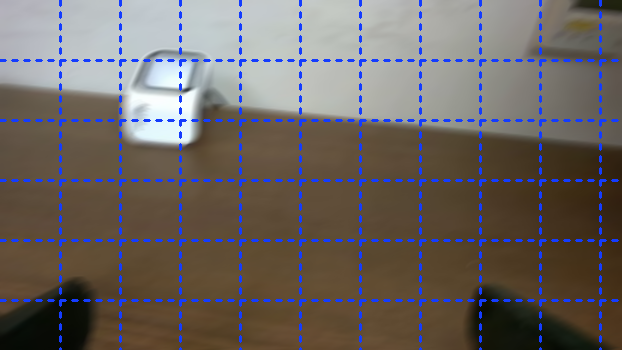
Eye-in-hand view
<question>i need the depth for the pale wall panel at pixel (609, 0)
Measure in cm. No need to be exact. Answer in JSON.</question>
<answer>{"result_cm": 53}</answer>
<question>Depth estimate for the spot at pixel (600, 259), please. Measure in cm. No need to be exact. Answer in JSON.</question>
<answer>{"result_cm": 41}</answer>
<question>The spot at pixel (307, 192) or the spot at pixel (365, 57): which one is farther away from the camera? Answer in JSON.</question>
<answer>{"result": "spot at pixel (365, 57)"}</answer>
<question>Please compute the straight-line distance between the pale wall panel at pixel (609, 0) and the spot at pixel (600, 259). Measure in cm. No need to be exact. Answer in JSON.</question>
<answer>{"result_cm": 35}</answer>
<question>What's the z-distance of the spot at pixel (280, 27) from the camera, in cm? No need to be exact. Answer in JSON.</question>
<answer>{"result_cm": 55}</answer>
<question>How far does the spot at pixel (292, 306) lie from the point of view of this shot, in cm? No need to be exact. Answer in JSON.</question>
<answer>{"result_cm": 31}</answer>
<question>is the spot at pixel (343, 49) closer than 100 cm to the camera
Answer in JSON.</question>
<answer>{"result": true}</answer>
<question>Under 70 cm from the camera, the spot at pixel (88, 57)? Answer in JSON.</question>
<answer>{"result": true}</answer>
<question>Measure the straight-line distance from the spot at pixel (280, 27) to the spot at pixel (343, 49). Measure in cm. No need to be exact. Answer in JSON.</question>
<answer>{"result_cm": 10}</answer>
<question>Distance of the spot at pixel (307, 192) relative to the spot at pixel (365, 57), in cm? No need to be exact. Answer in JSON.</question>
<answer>{"result_cm": 25}</answer>
